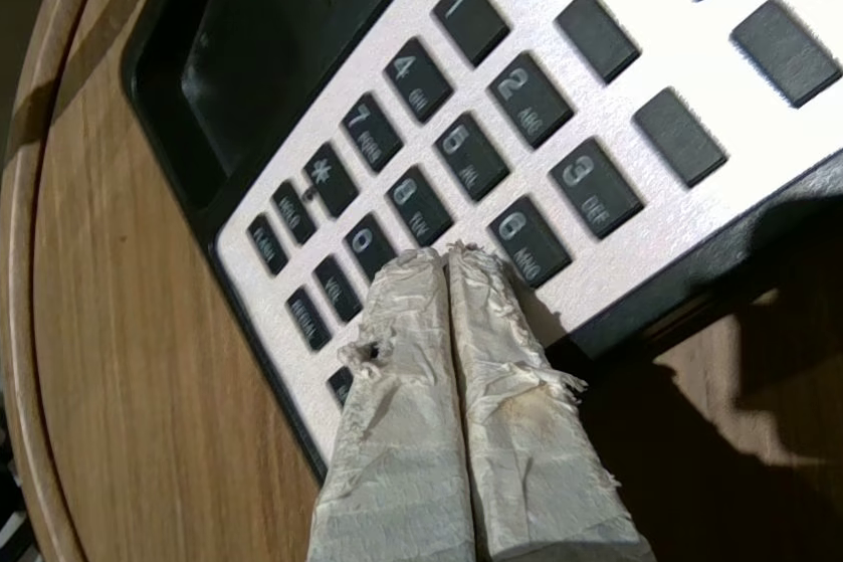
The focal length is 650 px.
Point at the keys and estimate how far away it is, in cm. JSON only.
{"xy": [465, 154], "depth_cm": 13.2}
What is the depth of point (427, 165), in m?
0.138
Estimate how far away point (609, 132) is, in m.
0.115
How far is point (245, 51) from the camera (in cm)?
17.9
